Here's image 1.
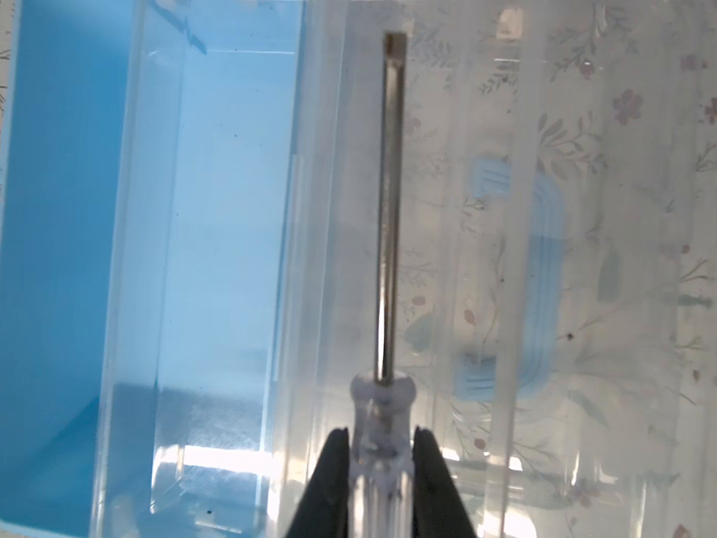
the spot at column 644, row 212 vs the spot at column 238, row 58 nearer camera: The spot at column 644, row 212
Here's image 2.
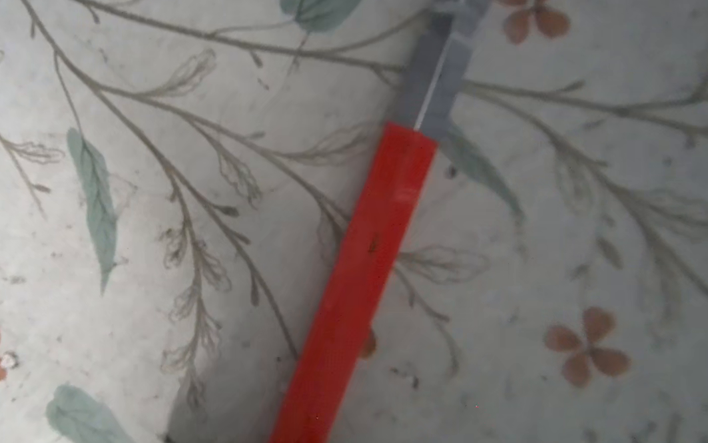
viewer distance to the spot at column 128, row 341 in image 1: 26.0cm
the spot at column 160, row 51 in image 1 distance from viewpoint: 24.4cm
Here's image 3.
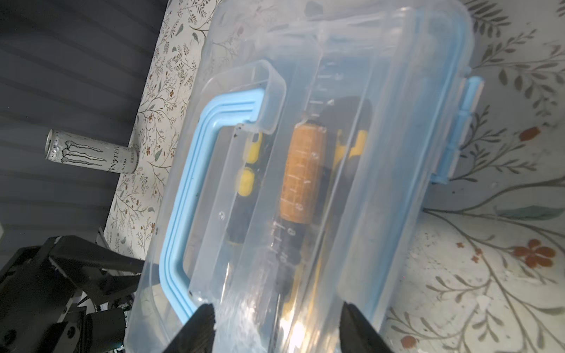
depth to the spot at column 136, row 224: 48.2cm
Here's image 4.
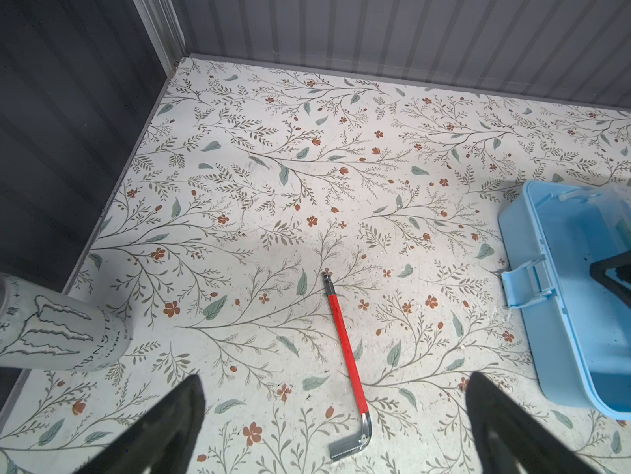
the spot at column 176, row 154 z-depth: 44.3cm
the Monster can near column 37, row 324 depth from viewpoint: 21.3cm
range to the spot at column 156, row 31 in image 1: 22.4cm
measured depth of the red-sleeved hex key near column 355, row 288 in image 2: 9.2cm
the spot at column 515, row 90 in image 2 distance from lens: 9.8cm
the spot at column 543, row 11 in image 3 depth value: 15.7cm
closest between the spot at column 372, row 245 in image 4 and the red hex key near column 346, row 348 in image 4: The red hex key near column 346, row 348 in image 4
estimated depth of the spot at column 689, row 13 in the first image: 18.2cm
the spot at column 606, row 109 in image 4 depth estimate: 54.3cm
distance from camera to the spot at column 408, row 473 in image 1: 7.9cm
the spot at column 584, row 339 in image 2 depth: 10.0cm
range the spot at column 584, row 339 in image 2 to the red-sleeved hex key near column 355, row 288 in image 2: 4.4cm
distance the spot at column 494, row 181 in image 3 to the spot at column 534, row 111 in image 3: 4.5cm
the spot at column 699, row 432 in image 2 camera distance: 10.2cm
